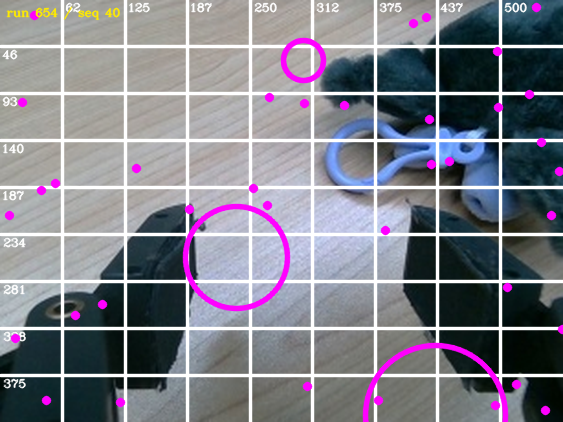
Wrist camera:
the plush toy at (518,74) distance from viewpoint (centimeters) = 11.6
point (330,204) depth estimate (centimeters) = 14.3
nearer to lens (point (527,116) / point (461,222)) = point (461,222)
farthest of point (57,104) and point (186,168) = point (57,104)
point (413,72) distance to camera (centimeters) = 13.4
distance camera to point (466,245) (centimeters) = 7.7
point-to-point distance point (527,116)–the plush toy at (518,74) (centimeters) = 1.2
